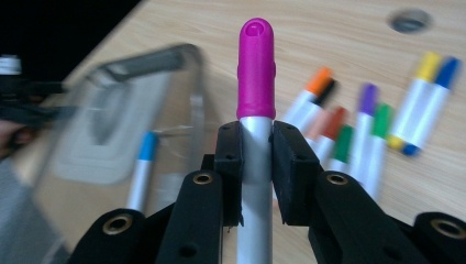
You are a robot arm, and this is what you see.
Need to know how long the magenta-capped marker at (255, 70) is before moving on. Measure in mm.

42 mm.

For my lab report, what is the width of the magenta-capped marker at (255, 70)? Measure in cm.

1.6 cm.

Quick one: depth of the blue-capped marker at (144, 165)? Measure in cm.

33.4 cm.

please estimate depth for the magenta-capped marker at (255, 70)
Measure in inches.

3.8 in.

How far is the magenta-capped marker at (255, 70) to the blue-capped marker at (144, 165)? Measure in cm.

28.1 cm.

